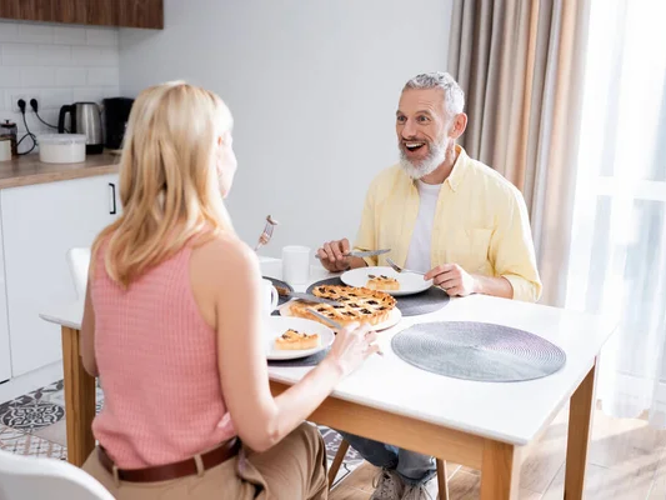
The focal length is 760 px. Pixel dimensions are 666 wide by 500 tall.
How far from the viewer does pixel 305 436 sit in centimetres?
164

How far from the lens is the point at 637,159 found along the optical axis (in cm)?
295

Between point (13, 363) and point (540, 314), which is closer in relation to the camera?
point (540, 314)

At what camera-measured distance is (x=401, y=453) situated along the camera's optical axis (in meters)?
2.23

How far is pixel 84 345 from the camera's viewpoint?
155cm

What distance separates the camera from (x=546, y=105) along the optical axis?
118 inches

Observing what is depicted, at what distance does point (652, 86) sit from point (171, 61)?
2.43 meters

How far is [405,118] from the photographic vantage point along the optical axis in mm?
2421

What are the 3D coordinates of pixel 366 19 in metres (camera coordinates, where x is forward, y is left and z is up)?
(3.45, -0.15, 1.04)

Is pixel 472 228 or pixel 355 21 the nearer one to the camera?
pixel 472 228

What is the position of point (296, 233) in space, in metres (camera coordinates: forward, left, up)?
(3.85, 0.18, 0.09)

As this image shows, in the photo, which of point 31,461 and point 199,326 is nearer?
point 31,461

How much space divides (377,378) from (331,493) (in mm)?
1138

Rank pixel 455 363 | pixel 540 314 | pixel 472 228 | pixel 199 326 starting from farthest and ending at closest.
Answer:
pixel 472 228, pixel 540 314, pixel 455 363, pixel 199 326

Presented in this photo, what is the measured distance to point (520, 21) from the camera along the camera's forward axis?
2985 millimetres

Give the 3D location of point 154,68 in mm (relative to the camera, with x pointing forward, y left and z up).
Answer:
(4159, 974, 991)

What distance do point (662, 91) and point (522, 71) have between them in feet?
1.71

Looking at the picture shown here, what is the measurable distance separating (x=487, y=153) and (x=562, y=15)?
60 cm

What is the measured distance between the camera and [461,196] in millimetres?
2393

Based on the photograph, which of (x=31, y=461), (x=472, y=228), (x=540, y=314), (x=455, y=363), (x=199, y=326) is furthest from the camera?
(x=472, y=228)

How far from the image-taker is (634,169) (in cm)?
297

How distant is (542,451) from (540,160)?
1.13 m

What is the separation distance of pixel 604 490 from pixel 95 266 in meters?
1.96
